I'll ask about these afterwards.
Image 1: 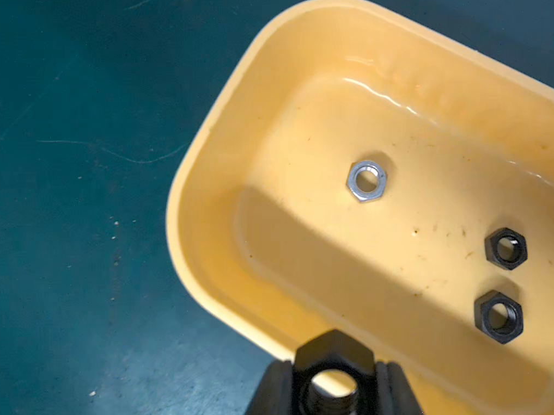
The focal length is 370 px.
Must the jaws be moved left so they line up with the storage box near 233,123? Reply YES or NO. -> YES
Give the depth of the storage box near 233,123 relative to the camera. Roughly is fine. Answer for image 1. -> 197 mm from the camera.
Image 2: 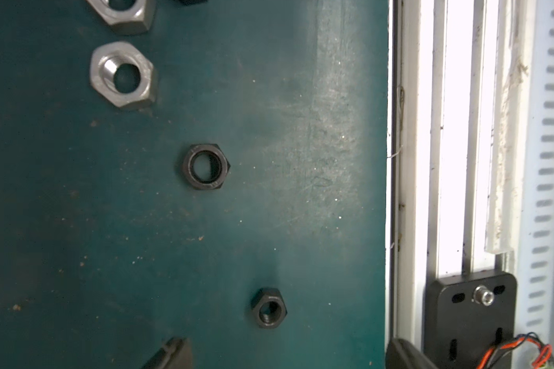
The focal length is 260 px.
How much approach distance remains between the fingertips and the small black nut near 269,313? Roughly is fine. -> Approximately 46 mm.
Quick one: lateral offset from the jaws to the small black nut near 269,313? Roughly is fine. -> Maybe 11 mm left.
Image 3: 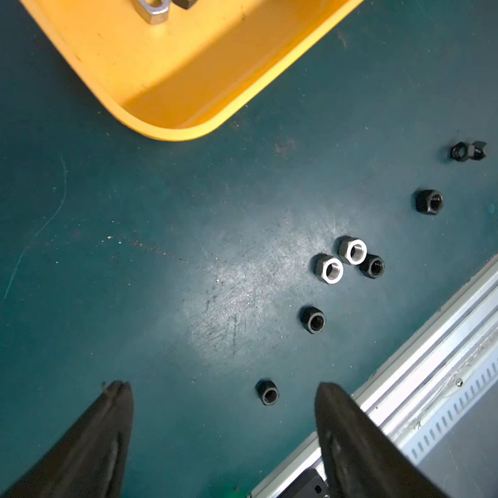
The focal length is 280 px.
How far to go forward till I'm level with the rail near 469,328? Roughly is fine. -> Estimated 207 mm.
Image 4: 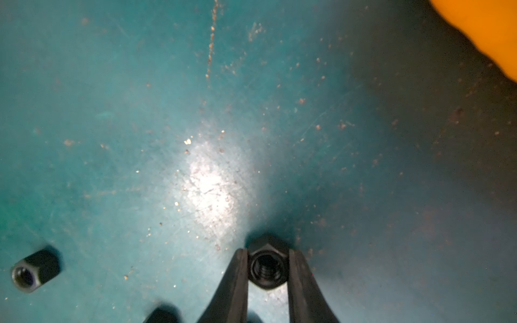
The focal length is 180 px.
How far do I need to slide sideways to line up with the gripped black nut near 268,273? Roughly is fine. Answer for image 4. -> 2 mm right, approximately.
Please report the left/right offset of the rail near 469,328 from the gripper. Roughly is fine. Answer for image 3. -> Just about 312 mm right.
